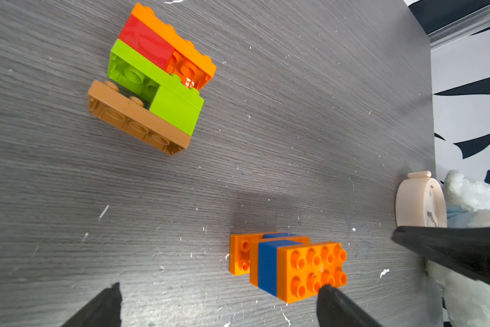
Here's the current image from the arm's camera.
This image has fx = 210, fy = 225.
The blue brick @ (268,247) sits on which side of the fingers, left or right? Right.
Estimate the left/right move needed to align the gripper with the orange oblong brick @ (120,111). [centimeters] 5.5cm to the left.
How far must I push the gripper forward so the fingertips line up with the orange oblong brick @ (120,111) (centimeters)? 6.7cm.
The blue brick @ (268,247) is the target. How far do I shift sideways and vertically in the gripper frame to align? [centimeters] 3.9cm to the right, 2.1cm down.
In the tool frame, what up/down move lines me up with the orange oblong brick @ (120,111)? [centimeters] 6.6cm up.
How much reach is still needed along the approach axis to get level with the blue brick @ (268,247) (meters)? 0.054m.
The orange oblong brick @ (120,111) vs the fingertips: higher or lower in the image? Higher.
